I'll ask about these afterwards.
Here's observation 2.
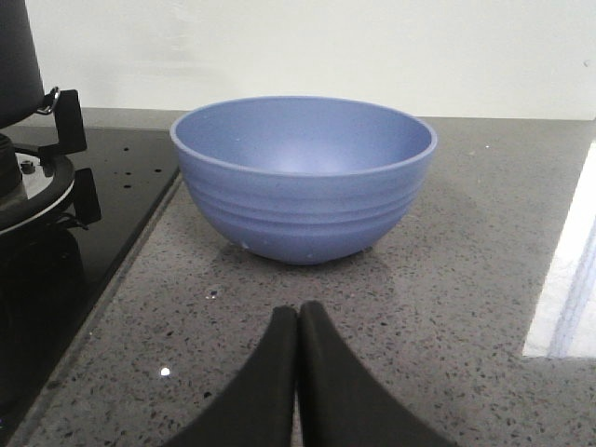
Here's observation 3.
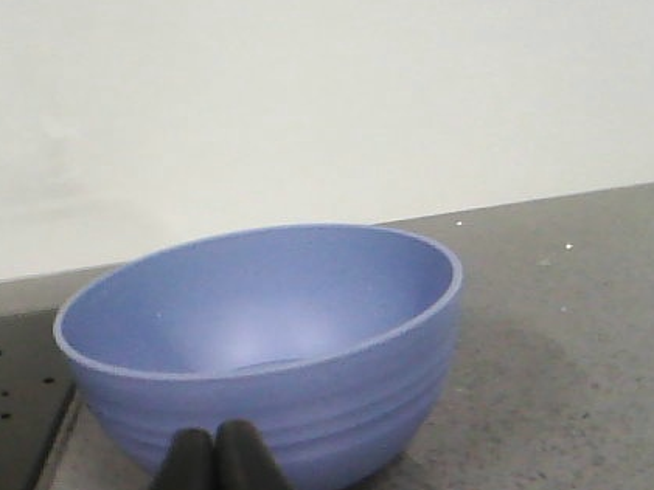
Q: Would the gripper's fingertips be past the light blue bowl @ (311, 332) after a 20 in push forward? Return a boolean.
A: True
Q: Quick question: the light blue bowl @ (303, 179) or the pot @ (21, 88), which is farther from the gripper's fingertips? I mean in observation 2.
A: The pot
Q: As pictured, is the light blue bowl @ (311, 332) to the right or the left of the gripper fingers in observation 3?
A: Right
